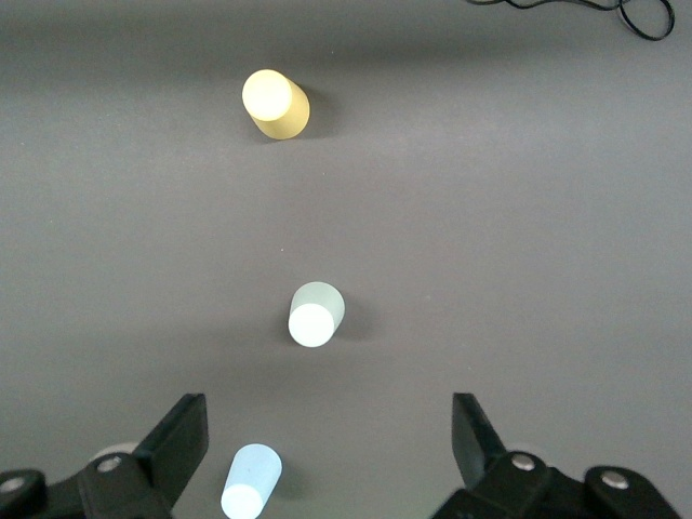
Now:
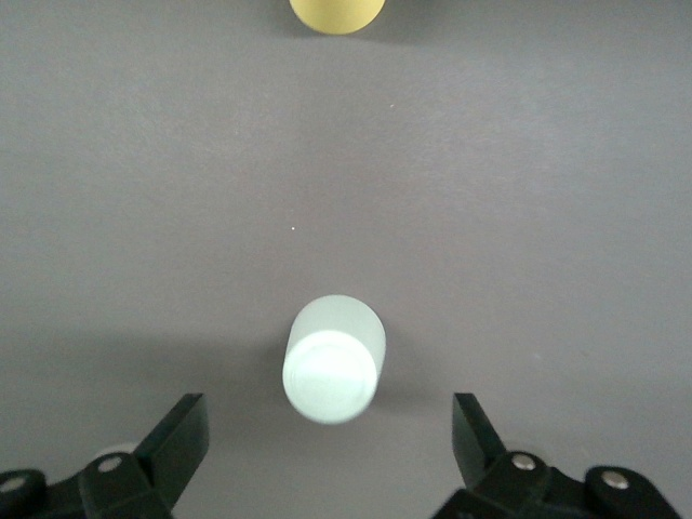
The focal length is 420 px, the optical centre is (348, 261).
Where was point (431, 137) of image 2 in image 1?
[348, 188]
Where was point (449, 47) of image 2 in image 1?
[350, 135]
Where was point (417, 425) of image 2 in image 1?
[366, 348]
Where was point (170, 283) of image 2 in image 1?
[217, 291]
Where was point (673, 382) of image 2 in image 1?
[505, 304]
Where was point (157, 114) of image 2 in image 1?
[192, 198]
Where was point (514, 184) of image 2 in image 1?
[399, 208]
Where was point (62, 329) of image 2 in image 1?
[162, 325]
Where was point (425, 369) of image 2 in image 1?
[366, 317]
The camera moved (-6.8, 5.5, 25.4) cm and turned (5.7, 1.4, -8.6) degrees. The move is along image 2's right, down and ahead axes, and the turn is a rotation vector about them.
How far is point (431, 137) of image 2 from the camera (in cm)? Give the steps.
Same point in image 1: (348, 188)
Lens distortion: small
With the camera's turn undone = (348, 188) rotated by (-5.7, -1.4, 8.6) degrees = (346, 230)
Shift in y = 230 − 137 = 93 px
Pixels from centre = 230 − 261 = -31 px
Depth = (focal length × move down − pixels from centre × move ahead) ÷ shift = (420 × 5.5 − (-31) × 25.4) ÷ 93 = (2310 − (-787.4)) ÷ 93 = 3097.4 ÷ 93 = 33.3 cm
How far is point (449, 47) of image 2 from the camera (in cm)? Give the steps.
Same point in image 1: (350, 135)
Lens distortion: small
With the camera's turn undone = (350, 135) rotated by (-5.7, -1.4, 8.6) degrees = (355, 180)
Shift in y = 180 − 47 = 133 px
Pixels from centre = 180 − 261 = -81 px
Depth = (focal length × move down − pixels from centre × move ahead) ÷ shift = (420 × 5.5 − (-81) × 25.4) ÷ 133 = (2310 − (-2057.4)) ÷ 133 = 4367.4 ÷ 133 = 32.8 cm
